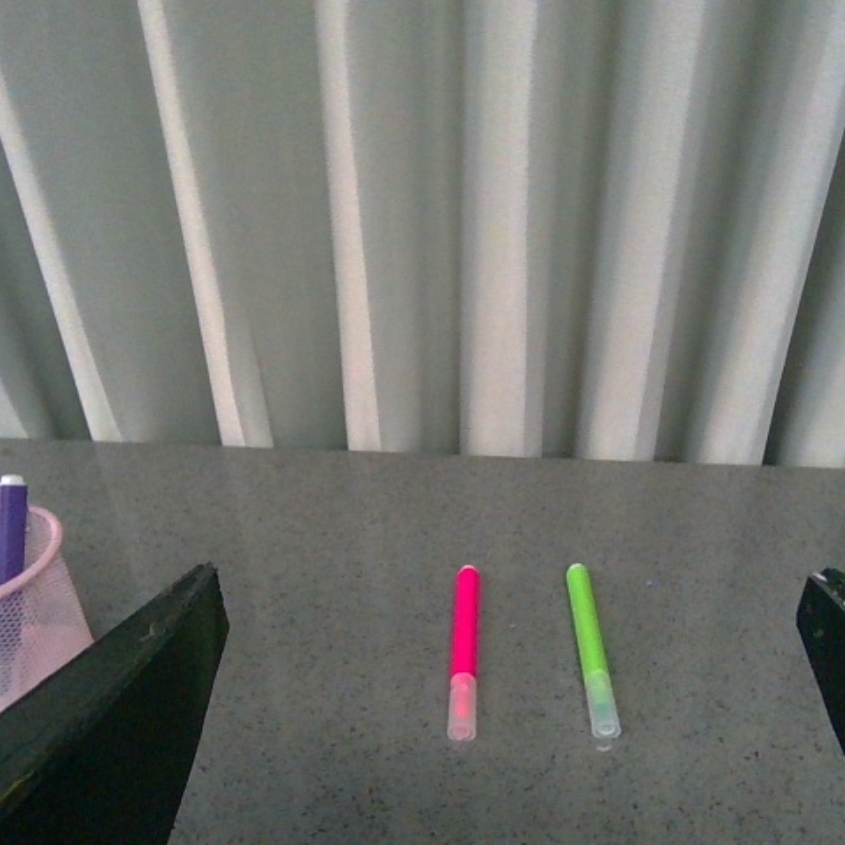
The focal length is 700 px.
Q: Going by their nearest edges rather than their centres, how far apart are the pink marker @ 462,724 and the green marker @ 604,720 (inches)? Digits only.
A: 2.4
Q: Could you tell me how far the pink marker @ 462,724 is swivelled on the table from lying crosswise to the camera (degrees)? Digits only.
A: 85
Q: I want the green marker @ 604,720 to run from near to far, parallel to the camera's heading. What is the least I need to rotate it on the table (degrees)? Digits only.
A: 4
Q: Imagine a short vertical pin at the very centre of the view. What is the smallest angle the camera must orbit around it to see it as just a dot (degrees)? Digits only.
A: 62
